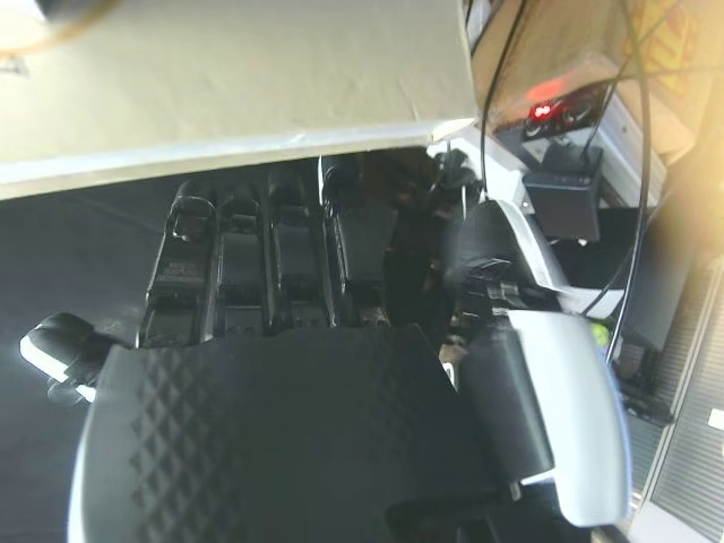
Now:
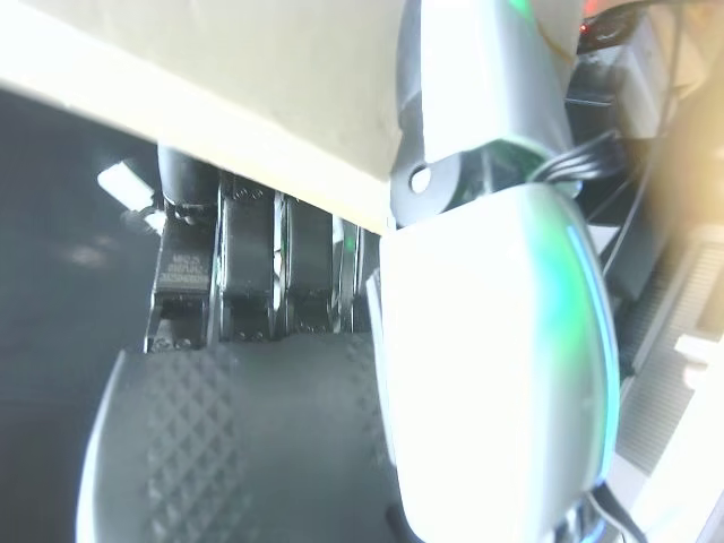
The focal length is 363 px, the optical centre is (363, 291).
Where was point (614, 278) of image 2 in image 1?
[631, 332]
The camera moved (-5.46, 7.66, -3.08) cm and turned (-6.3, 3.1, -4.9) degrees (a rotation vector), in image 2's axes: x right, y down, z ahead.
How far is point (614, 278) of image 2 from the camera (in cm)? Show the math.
In image 1: (631, 332)
Lens distortion: too large to triangulate
Estimated depth ≈ 77.2 cm
